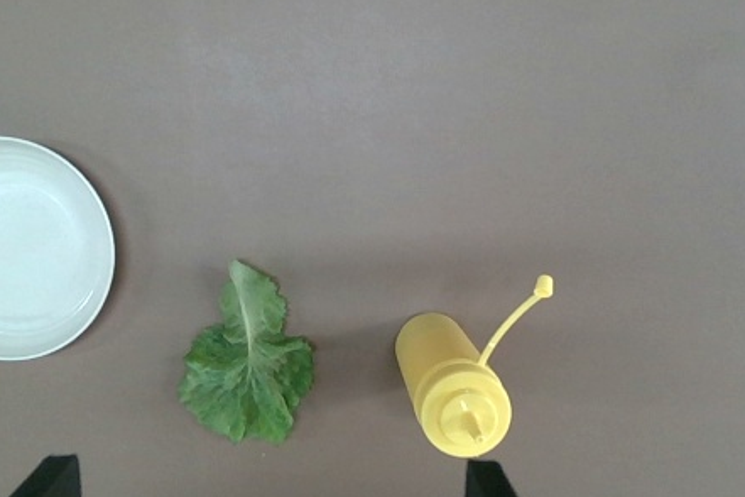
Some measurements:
Question: If this image were projected onto a thin screen and watched from in front of the screen, would the lettuce leaf appear to the right or left of the yellow squeeze bottle at <451, 401>?
Options: left | right
Answer: left

Question: Which way should the camera pan to push the lettuce leaf out of the frame as quickly as possible: left or right?
Options: left | right
Answer: right

Question: Would telling the robot to swing its gripper rightward in the camera frame send it toward it or away from it, with respect to the yellow squeeze bottle at <451, 401>?
Options: away from it | toward it
Answer: toward it

